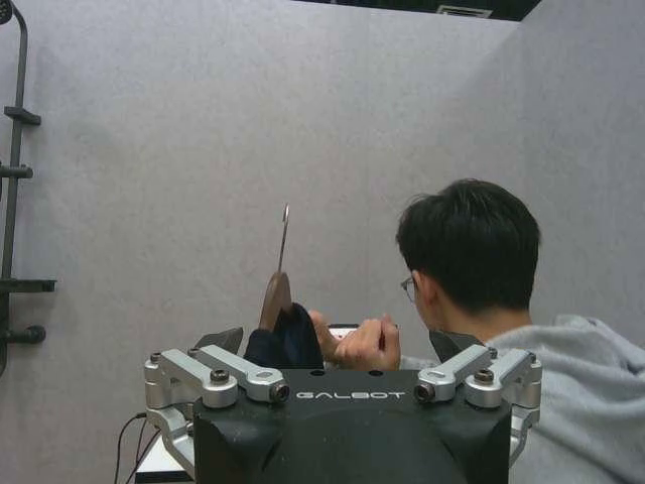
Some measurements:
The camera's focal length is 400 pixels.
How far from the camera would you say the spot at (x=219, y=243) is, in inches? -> Around 55 inches.
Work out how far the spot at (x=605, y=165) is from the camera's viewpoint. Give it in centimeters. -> Roughly 119 centimeters from the viewpoint.
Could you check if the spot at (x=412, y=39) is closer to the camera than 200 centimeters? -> yep
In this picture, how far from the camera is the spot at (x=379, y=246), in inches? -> I'd estimate 58 inches.
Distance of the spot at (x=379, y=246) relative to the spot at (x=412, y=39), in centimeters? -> I get 82 centimeters.
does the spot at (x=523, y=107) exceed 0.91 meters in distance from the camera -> yep
